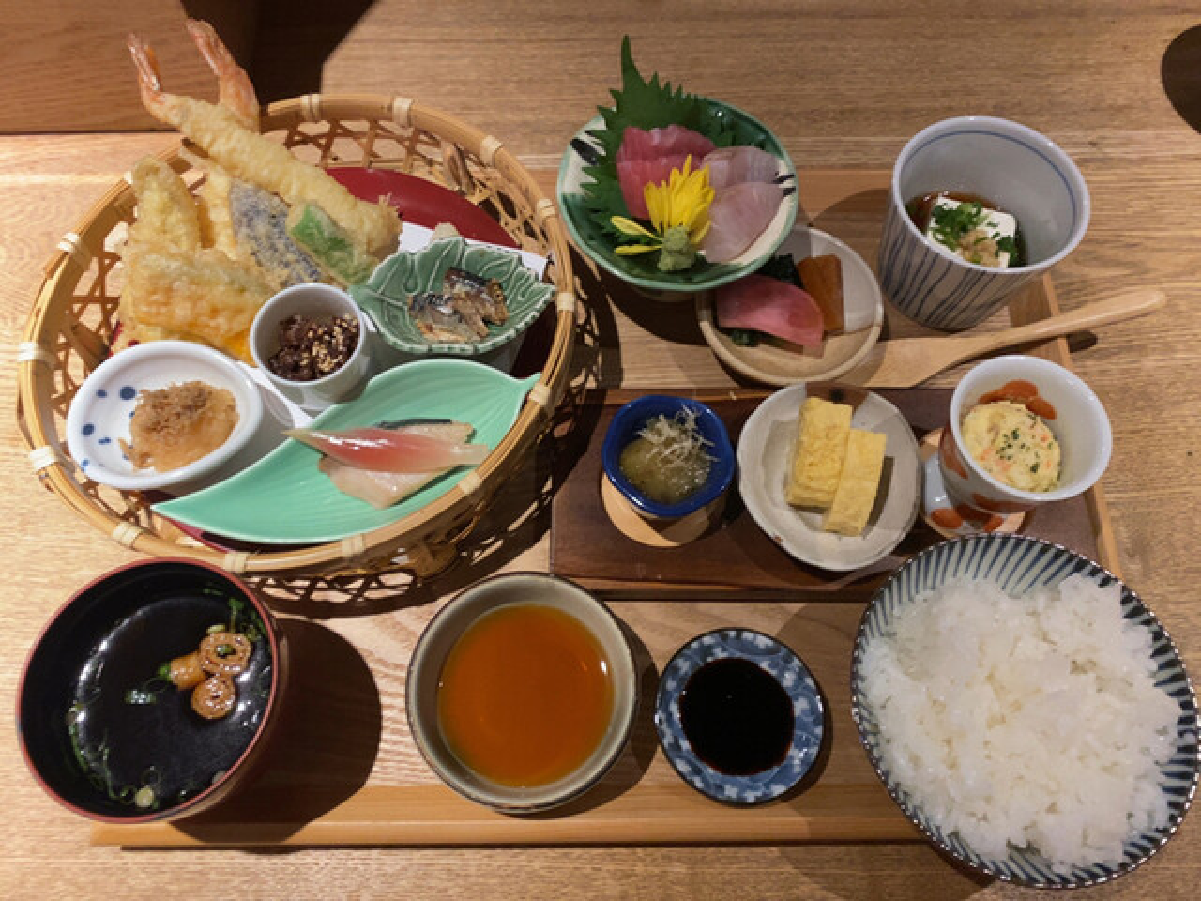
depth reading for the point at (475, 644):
33.0cm
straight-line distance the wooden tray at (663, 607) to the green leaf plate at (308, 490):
14.6cm
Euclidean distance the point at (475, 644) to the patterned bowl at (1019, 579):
20.2cm
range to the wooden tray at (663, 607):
35.0cm
